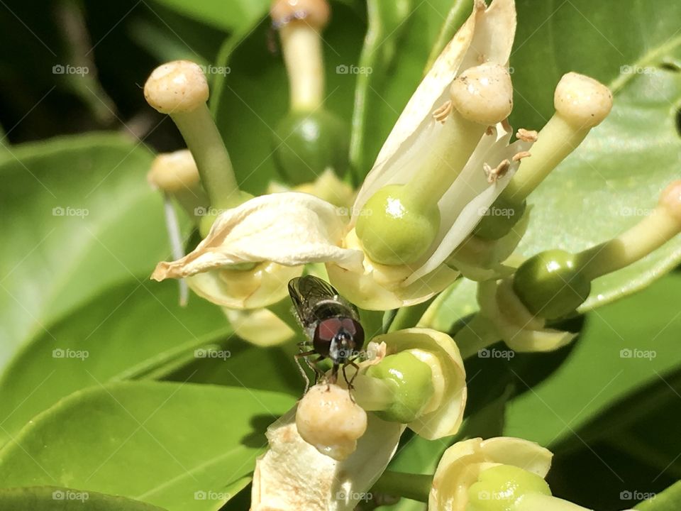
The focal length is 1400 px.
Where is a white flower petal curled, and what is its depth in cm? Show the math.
Position in the image: (268, 236)
Opposite edges: (159, 263), (345, 223)
Size in the image = sqrt((345 - 159)^2 + (263 - 223)^2) = 190 px
Physical size ≈ 1.0 cm
Depth = focal length * physical size / size in the image = 1400 * 1.0 / 190 = 7.4 cm
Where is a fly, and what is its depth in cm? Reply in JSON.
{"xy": [325, 328], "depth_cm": 8.0}
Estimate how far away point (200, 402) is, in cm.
9.1
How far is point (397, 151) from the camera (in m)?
0.082
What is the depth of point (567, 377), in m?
0.096
